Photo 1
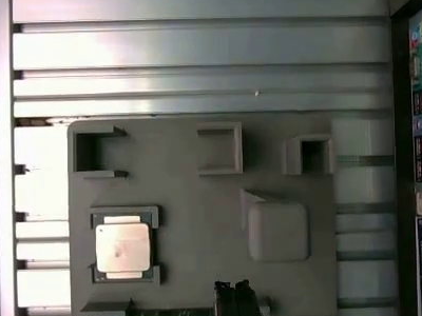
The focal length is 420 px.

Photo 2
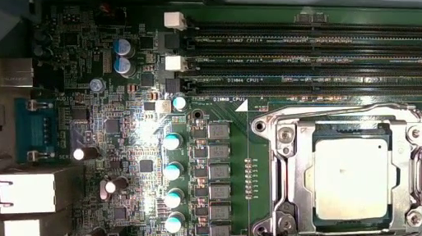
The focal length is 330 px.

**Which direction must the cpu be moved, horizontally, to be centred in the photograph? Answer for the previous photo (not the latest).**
Right.

